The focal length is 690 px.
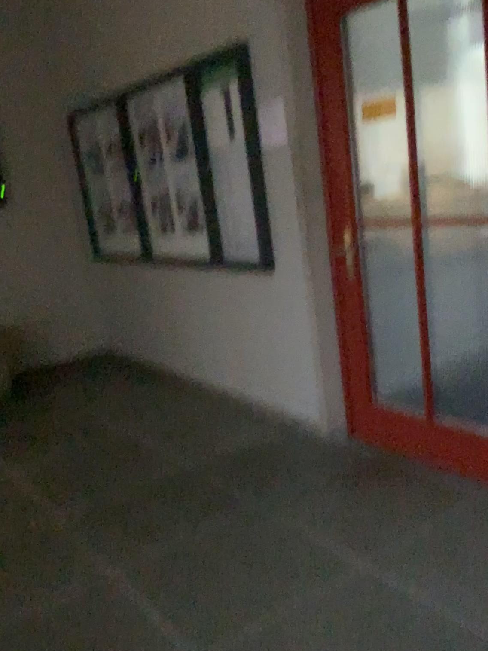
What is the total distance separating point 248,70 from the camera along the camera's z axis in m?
3.45

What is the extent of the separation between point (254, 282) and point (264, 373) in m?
0.53

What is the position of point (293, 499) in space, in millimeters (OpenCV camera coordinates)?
(220, 767, 3035)

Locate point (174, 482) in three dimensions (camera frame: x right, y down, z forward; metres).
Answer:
(-0.34, 0.77, 3.38)

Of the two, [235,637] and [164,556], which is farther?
[164,556]

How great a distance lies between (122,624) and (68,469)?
60.4 inches

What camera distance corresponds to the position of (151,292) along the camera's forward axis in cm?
499

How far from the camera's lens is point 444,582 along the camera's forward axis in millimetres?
2280

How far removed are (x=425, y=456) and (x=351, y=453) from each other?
440 millimetres

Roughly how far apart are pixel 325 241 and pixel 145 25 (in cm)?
192

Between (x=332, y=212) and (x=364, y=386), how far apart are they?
0.86m

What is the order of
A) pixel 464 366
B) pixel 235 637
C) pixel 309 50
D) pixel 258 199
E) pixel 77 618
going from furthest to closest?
pixel 258 199
pixel 309 50
pixel 464 366
pixel 77 618
pixel 235 637

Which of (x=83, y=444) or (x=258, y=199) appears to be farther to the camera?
(x=83, y=444)

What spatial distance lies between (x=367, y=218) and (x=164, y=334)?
2.17 meters

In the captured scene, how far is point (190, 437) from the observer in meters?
3.97

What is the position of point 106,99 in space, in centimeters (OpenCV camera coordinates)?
(-95, -157, 490)

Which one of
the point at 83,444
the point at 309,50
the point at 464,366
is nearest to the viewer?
the point at 464,366

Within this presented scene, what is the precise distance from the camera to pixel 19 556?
9.39 feet

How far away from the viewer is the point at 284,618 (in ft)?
7.24

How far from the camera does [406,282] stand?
10.1ft

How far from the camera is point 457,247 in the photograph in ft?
9.01

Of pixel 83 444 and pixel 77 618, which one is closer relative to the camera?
pixel 77 618

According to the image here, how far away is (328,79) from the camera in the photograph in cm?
311
